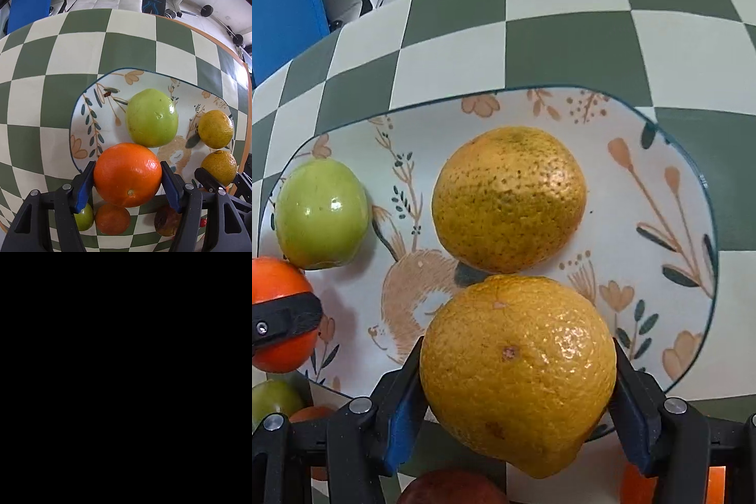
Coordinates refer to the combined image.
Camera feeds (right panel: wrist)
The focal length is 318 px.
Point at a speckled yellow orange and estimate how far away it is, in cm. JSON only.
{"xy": [509, 198], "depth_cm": 9.2}
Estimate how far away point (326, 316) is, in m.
0.177
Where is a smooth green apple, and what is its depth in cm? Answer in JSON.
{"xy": [322, 213], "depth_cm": 12.7}
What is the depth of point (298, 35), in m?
0.495
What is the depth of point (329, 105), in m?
0.195
